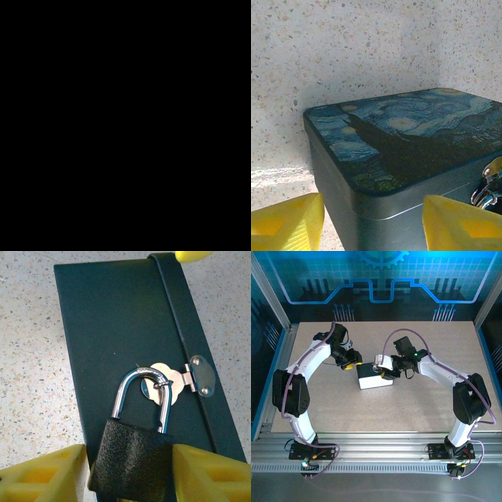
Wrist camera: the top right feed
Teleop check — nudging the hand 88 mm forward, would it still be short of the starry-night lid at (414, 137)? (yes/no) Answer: no
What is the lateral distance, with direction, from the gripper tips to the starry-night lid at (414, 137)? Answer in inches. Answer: right 1.0
